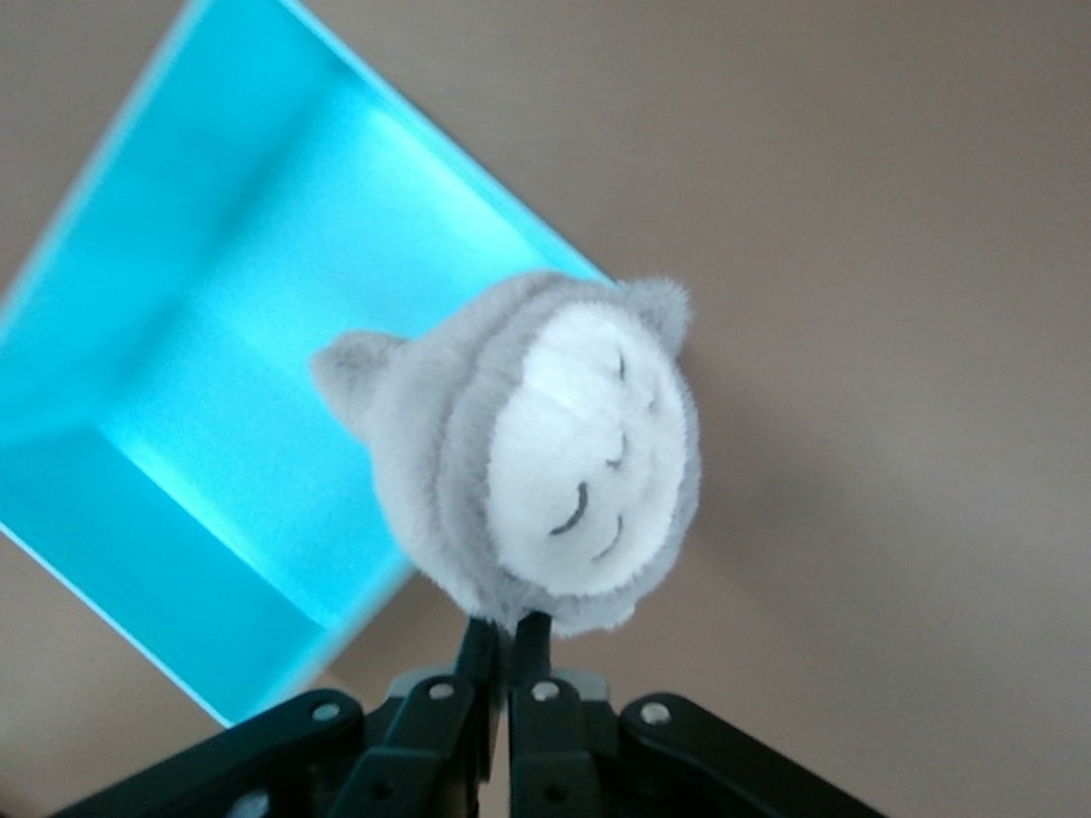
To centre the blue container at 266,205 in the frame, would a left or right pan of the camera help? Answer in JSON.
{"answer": "left"}
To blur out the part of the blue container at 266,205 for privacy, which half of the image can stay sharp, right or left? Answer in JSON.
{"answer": "right"}
